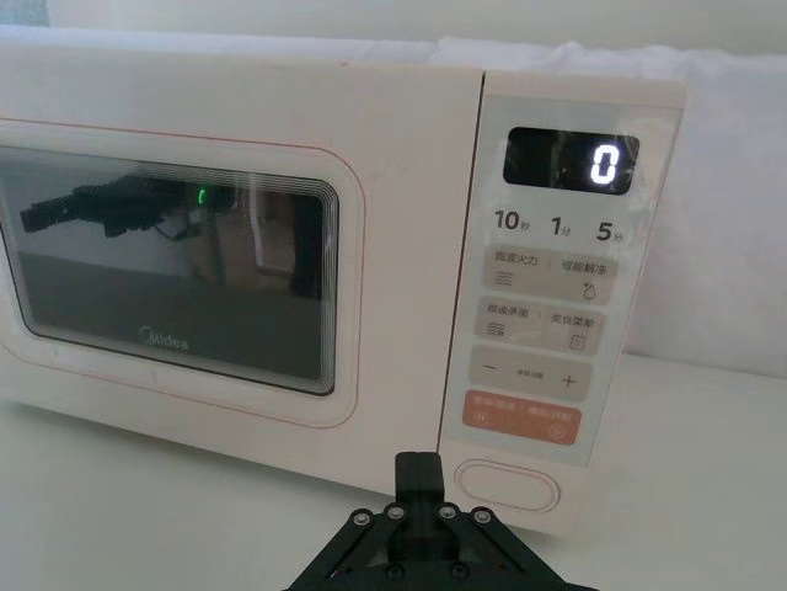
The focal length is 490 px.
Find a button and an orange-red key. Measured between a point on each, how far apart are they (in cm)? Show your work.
Button: pixel (507, 486), depth ≈ 26.7 cm
Orange-red key: pixel (523, 418), depth ≈ 25.0 cm
Difference across the image ≈ 4.3 cm
Depth difference = 26.7 − 25.0 = 1.7 cm
Total distance = √(difference across the image² + depth difference²) = √(4.3² + 1.7²) = 4.6 cm
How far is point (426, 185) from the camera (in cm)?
22.2
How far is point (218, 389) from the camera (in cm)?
29.7
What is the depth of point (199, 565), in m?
0.258
